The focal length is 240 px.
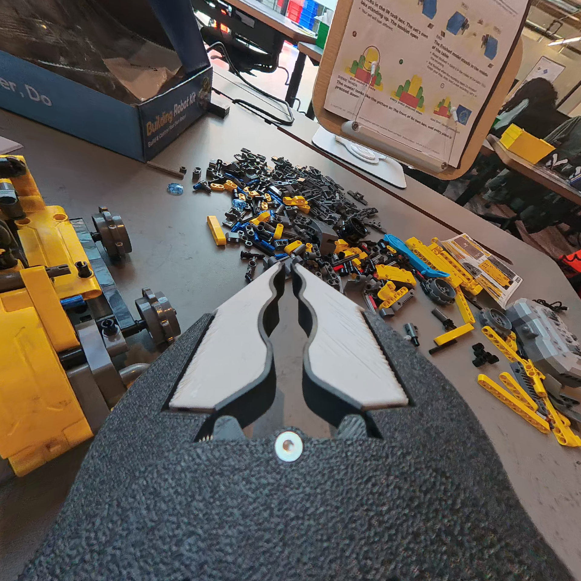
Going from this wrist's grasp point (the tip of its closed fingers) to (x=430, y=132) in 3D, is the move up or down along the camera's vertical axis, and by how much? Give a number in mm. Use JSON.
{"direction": "up", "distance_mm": 266}

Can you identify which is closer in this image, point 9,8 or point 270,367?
point 270,367

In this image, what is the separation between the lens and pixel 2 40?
22.8 centimetres

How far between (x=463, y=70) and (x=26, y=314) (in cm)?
62.8

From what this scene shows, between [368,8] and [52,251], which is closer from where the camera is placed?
[52,251]

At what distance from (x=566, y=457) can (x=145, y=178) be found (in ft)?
1.602

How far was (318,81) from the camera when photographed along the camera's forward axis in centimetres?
37.6

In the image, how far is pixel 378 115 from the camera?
0.406m

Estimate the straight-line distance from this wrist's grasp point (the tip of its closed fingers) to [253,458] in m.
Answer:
0.114

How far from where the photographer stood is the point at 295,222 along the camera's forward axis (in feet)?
0.968

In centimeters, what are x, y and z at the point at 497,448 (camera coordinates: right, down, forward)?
(17.1, 13.1, 20.2)

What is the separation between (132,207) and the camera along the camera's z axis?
0.230 meters

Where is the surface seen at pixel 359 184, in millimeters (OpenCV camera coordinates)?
(129, -198, 454)

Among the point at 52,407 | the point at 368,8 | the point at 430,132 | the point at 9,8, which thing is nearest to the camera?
the point at 52,407

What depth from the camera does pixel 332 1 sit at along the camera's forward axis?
491.3cm

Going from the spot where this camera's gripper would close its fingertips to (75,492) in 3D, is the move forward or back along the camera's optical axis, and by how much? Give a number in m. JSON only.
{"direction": "back", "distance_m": 0.105}

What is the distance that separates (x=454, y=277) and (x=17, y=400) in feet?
1.314

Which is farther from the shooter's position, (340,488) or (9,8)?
(9,8)

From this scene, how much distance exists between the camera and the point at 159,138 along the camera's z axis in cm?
28.3

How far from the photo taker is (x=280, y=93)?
279.8cm

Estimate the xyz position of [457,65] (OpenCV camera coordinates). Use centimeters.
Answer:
(27.7, -37.2, 40.3)

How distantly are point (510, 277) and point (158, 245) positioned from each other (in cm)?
54.4

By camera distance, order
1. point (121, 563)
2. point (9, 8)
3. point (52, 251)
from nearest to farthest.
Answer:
point (121, 563)
point (52, 251)
point (9, 8)

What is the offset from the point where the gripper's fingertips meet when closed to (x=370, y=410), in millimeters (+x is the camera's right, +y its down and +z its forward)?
(21, 45, -90)

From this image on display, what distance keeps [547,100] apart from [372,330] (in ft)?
12.125

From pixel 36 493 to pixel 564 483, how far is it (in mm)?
362

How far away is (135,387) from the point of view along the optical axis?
0.068m
